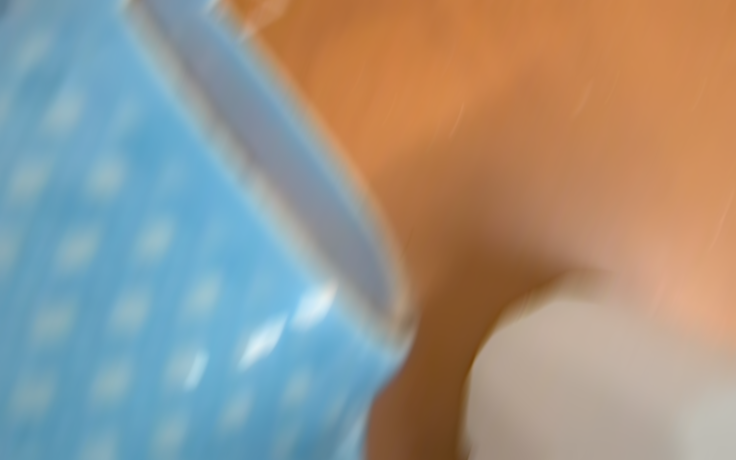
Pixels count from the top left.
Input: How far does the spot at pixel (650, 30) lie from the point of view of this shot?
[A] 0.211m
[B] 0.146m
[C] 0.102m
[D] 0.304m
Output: [A]
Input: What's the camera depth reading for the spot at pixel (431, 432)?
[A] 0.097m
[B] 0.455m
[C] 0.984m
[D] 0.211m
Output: [D]
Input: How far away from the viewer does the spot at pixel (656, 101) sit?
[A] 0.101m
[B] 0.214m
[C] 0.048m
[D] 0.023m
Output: [B]
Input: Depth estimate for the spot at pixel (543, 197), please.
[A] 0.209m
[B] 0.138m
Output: [A]
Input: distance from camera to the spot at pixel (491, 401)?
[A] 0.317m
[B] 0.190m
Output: [B]
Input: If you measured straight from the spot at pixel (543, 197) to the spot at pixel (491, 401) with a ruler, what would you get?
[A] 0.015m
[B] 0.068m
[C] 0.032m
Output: [B]
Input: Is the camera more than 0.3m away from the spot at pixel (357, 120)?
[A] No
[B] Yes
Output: [A]
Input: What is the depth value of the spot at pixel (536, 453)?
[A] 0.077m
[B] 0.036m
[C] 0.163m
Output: [C]
